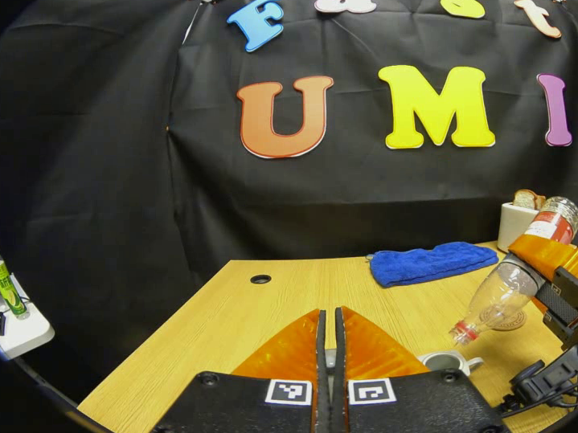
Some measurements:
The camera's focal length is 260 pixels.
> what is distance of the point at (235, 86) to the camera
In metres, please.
0.775 m.
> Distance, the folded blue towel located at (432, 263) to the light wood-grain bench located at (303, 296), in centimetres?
31.0 cm.
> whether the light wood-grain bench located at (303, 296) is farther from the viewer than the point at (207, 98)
No.
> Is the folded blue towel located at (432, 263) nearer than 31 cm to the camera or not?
No.
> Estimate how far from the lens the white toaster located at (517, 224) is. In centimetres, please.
47.2 cm.
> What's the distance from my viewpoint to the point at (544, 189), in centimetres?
50.3 cm.
